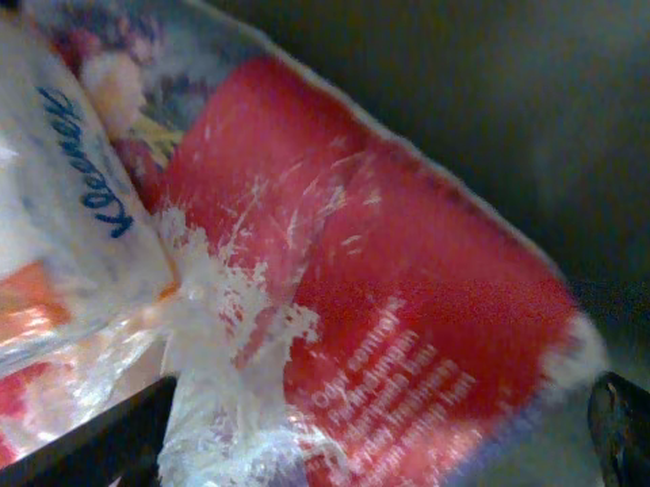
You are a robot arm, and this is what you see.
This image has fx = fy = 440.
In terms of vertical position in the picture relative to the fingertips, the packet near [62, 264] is further up.
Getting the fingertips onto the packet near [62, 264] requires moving 4.7 cm left, 4.2 cm up and 1.5 cm back.
